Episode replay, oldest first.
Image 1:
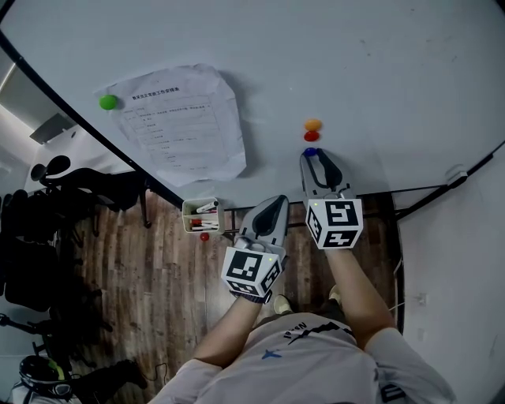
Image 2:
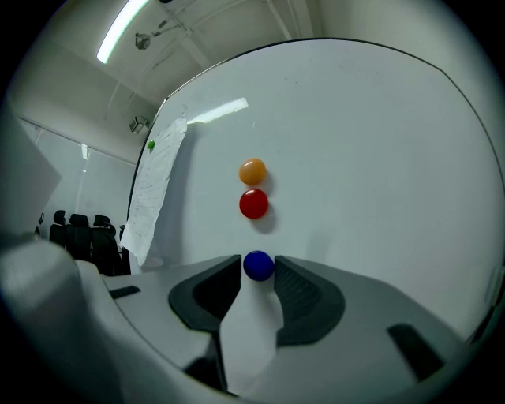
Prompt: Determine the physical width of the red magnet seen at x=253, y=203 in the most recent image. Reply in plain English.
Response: About 2.8 centimetres across.

